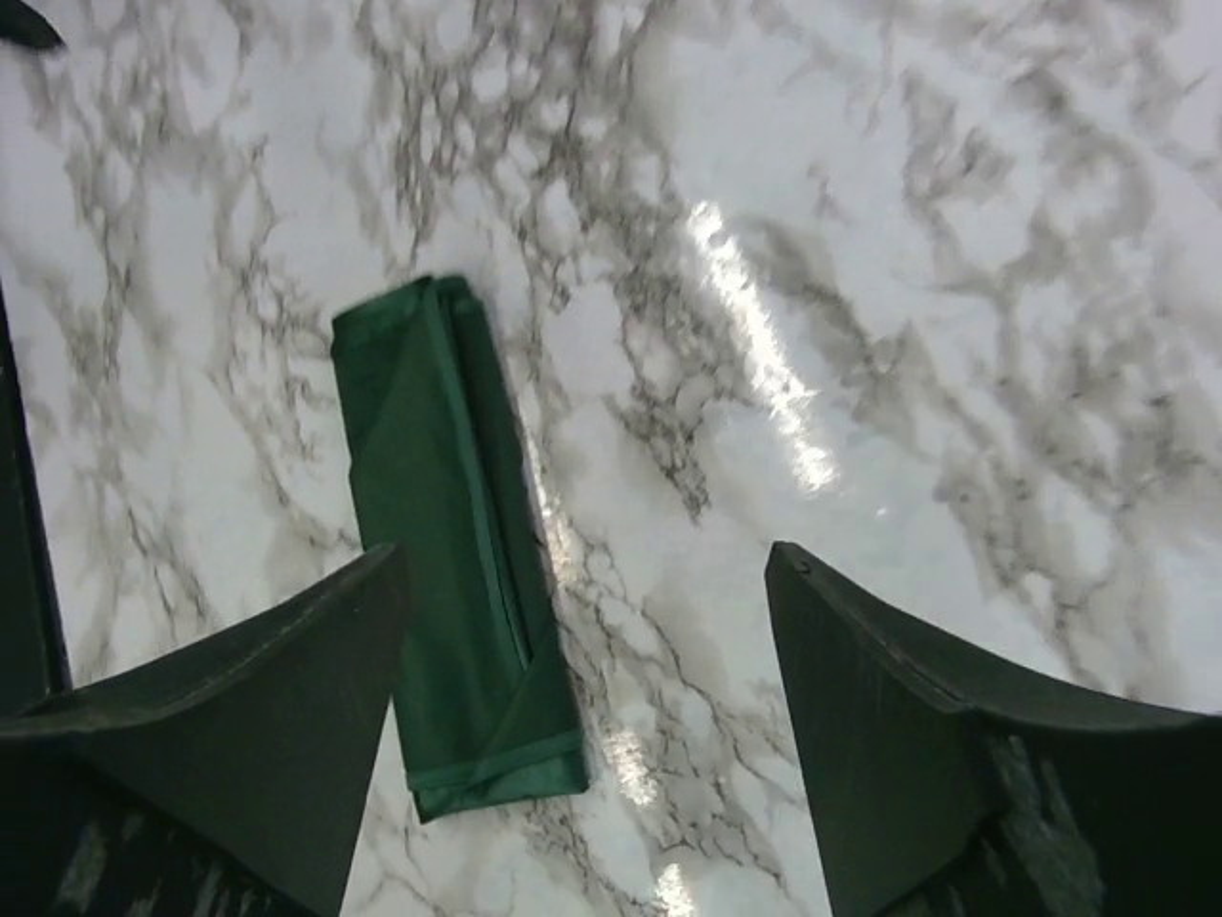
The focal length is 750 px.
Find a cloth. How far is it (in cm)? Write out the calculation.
Position in the image: (485, 711)
Endpoints: (404, 287), (503, 803)
Span in the image = √((503 - 404)² + (803 - 287)²) = 525 px
Real span ≈ 24.1 cm
Distance = focal length · real span / span in the image = 750 · 24.1 / 525 = 34.4 cm
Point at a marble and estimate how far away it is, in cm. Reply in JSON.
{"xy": [846, 277], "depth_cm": 32.7}
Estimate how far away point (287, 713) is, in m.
0.096
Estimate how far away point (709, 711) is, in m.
0.322
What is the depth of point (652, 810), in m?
0.324
